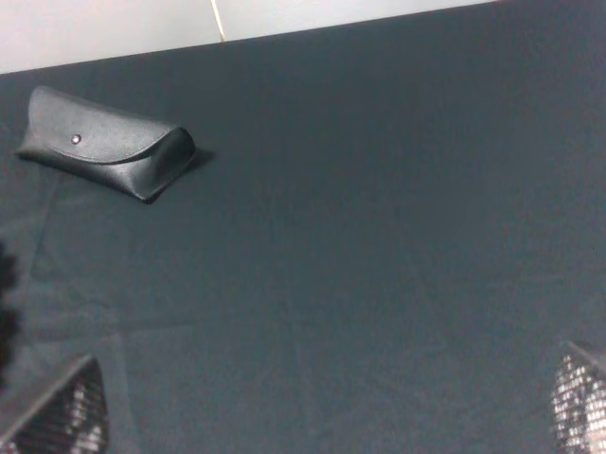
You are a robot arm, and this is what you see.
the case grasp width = 62 millimetres.
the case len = 153 millimetres.
